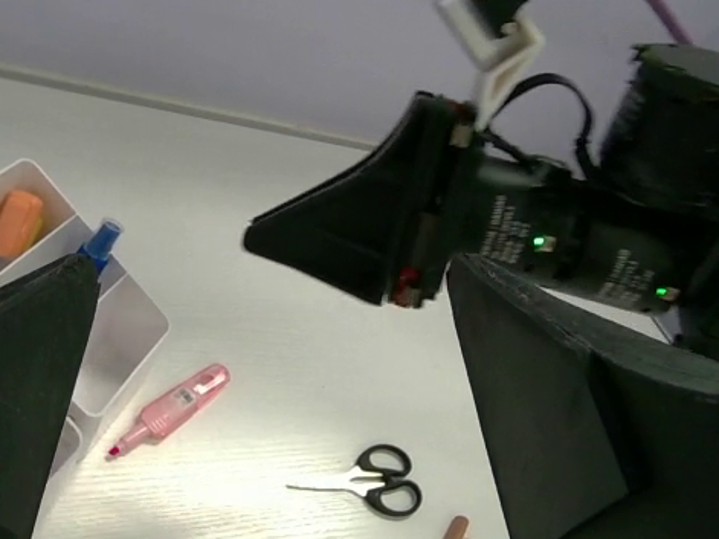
The pink marker is located 0.34 m from the end effector's fingertips.
Relative to the end effector, the blue cap falls on the left.
In this image, the depth of the blue cap is roughly 0.40 m.
Horizontally, the black-handled scissors are offset from the gripper to the right.
Ignoring sideways offset, the black-handled scissors are ahead of the fingertips along the gripper's pointing direction by 0.05 m.
